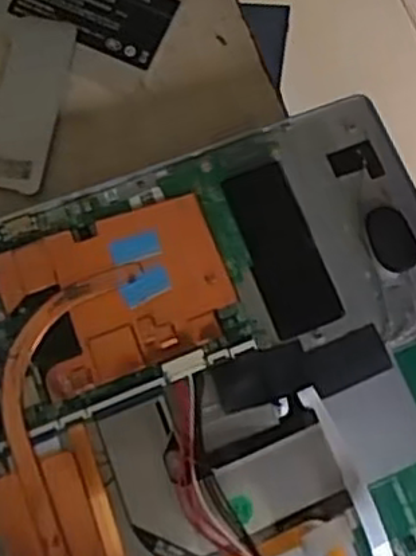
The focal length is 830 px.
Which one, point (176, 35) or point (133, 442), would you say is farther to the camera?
point (176, 35)

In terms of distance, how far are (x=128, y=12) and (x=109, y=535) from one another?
0.773ft

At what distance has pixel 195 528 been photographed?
33.2 centimetres

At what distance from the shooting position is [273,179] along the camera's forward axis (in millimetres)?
365

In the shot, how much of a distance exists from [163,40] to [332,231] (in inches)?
5.00

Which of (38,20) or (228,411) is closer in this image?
(228,411)

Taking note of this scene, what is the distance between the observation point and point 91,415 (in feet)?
1.110

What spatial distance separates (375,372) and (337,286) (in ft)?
0.125

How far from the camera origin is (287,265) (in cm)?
35.9

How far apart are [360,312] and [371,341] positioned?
0.042 ft

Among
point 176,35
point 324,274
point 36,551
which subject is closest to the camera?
point 36,551

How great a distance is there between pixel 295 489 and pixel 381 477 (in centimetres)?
3.5

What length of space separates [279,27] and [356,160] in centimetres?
63.1

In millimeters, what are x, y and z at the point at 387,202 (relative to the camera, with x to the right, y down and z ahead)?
(81, -34, 372)

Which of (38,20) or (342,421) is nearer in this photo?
(342,421)

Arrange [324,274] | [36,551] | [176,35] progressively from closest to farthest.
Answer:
1. [36,551]
2. [324,274]
3. [176,35]

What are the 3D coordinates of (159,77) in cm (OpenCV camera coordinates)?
(-2.4, -9.8, 39.4)

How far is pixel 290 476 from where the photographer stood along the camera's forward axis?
1.119 feet

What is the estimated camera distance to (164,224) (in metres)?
0.351

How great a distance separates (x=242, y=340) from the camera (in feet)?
1.145

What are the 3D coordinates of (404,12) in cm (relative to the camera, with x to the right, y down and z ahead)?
(33.3, -44.6, 134.8)

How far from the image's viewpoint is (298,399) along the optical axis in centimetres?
34.8

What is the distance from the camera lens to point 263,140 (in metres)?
0.366
